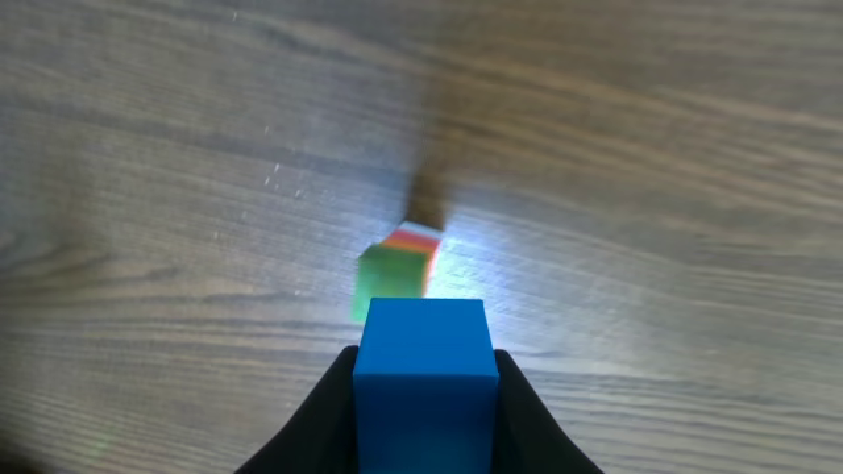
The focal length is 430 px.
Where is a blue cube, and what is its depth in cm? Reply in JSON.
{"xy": [426, 369], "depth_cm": 7.8}
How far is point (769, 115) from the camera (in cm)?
23.4
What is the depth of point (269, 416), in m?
0.302
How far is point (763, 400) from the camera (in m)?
0.266
